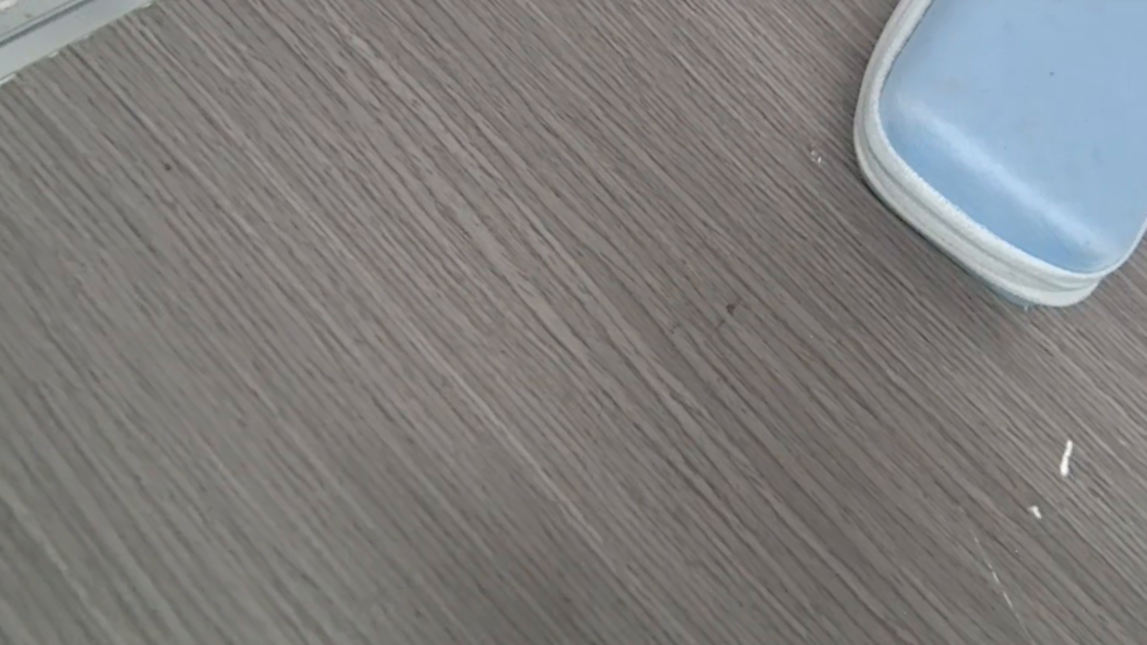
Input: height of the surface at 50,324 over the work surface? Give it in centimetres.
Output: Its height is 0.0 cm.
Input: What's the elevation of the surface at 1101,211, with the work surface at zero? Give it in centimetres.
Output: Its height is 4.0 cm.
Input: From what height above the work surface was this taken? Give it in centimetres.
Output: It's 18.8 cm up.
